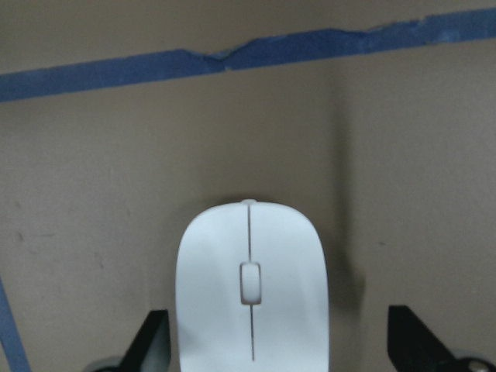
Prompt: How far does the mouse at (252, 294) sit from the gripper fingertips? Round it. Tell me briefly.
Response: The straight-line distance between the gripper tips and the mouse at (252, 294) is 0.03 metres.

